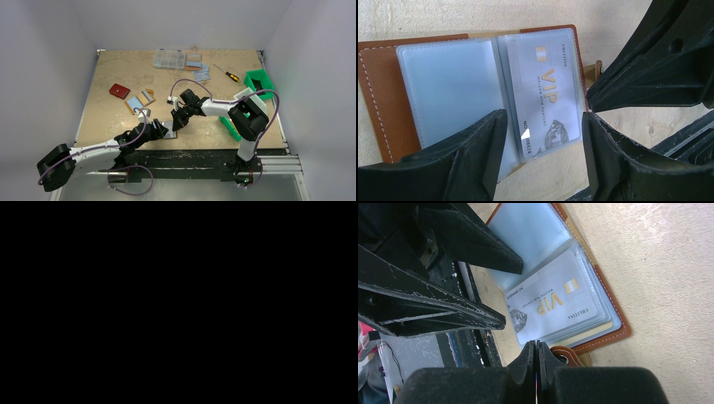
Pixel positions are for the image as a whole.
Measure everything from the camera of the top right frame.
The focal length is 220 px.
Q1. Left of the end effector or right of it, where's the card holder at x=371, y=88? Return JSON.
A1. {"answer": "left"}

